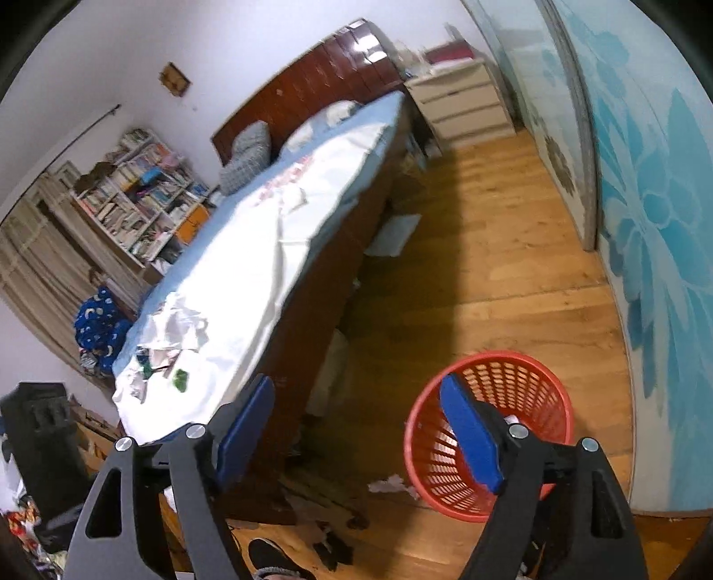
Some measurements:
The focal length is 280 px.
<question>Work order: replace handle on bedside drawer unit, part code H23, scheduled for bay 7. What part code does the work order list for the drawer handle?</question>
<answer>The work order lists part code H23.</answer>
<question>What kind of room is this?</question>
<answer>A bedroom</answer>
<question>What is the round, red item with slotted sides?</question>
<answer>A plastic basket</answer>
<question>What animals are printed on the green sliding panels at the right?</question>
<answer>The panels at the right are pale blue and white, and they show a leafy floral pattern rather than animals.</answer>
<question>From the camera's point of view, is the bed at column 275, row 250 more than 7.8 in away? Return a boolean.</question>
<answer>True</answer>
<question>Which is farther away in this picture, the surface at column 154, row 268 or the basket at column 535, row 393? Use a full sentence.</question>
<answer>Of the pair the surface at column 154, row 268 and the basket at column 535, row 393, the one farther out is the surface at column 154, row 268.</answer>
